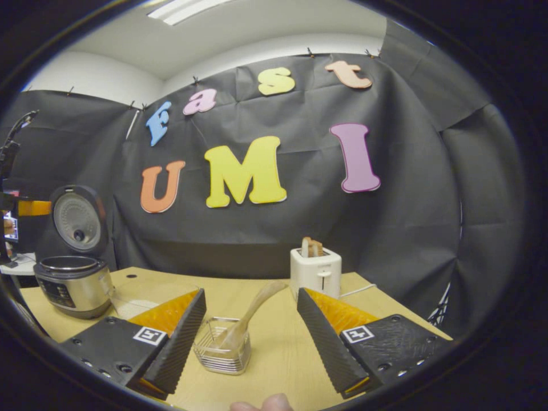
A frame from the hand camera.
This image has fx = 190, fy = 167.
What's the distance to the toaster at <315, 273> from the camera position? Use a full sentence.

The toaster at <315, 273> is at a depth of 17.3 in.

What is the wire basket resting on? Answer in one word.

Table

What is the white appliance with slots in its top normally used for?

Toasting bread

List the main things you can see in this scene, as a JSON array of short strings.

["toaster", "bread", "rice cooker", "wire basket", "wooden utensil", "table", "black curtain", "colourful letters", "gripper fingers"]

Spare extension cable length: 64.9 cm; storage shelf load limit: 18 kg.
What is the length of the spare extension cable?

64.9 cm

